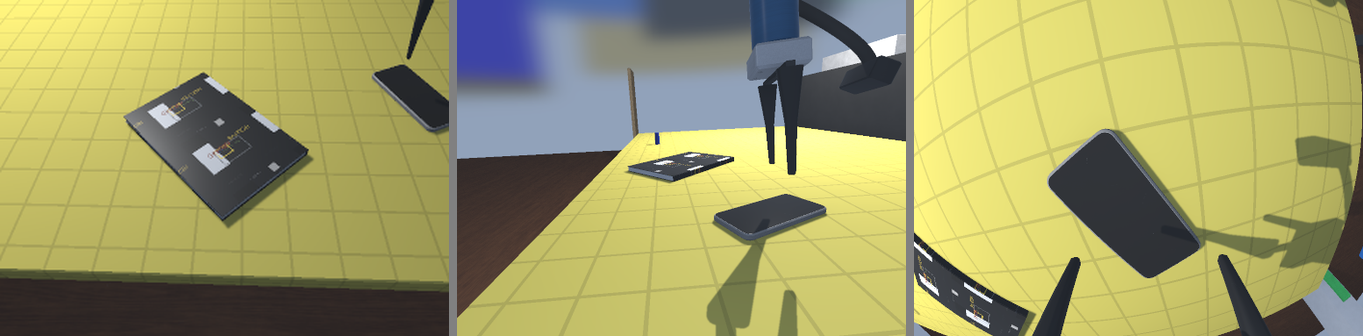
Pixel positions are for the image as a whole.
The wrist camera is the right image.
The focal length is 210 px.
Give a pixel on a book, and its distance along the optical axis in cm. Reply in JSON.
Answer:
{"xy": [964, 293], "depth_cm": 19.2}

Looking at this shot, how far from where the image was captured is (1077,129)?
0.154 metres

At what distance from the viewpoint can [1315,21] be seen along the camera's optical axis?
0.412 ft

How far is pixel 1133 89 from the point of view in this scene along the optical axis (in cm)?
14.8

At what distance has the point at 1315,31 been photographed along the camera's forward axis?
13.0cm

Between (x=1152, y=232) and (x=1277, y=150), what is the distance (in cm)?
14.3

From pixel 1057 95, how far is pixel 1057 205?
9.3cm

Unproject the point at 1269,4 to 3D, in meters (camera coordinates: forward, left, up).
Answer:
(0.124, -0.116, 0.158)

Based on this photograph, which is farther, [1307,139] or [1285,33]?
[1307,139]

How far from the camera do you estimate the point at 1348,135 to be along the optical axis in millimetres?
166

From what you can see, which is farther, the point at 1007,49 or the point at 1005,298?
the point at 1005,298

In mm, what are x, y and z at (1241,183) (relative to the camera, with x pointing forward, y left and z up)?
(176, -95, -13)

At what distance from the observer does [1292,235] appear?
203 mm

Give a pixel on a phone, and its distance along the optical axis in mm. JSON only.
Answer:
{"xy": [1122, 205], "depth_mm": 166}

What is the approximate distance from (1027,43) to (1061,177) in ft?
0.376

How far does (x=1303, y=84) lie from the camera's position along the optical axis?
14.8cm

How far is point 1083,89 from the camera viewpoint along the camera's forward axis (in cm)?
14.5

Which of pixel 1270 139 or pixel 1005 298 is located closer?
pixel 1270 139

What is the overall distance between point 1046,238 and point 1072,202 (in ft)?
0.186
